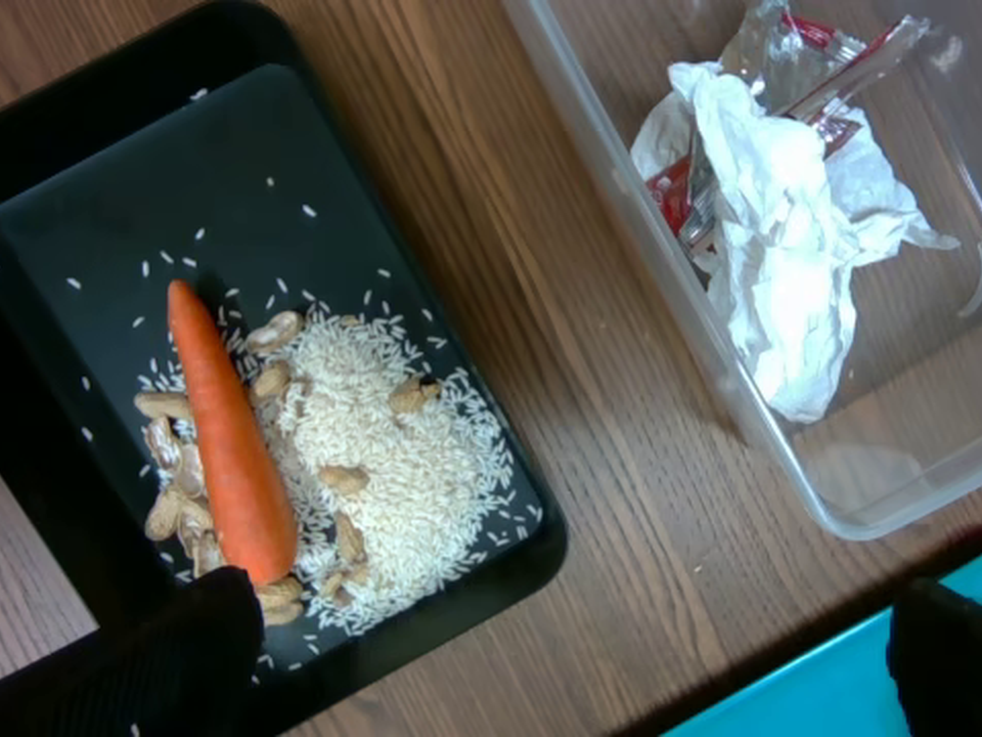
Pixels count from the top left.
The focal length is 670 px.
How far do I need to slide sideways to line up with the carrot at pixel (244,488), in centimeters?
Answer: left by 14.2 cm
Compute the distance along the gripper's forward axis from the finger tips to the black tray at pixel (127,160). Answer in centimeters.
Answer: around 23.2 cm
Along the approach axis only, how far from the fingertips to the carrot at pixel (244,488), in centimeters?
Answer: around 15.9 cm
Tell me which way, left or right, the TCP should go for the black tray at pixel (127,160).
Answer: left
Robot, how far up or down in your own frame do you need to shift to line up with the black tray at pixel (127,160), in centimeters?
Answer: up by 2.7 cm
